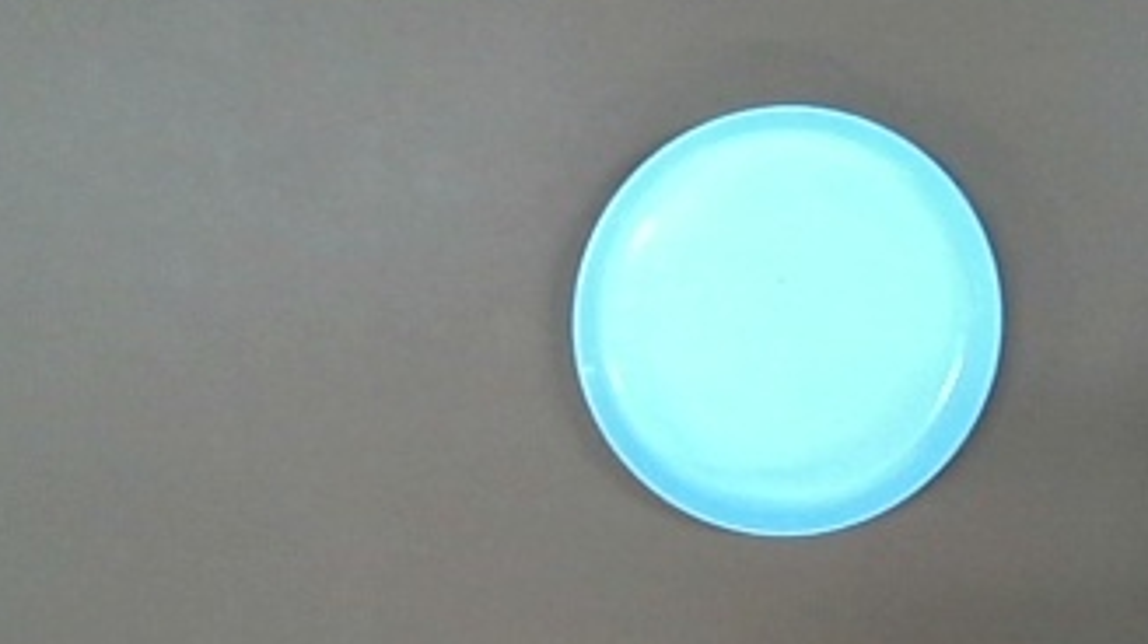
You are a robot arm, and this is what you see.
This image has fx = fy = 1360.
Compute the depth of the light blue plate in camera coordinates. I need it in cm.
60.4 cm
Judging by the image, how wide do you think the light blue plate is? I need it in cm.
18.5 cm
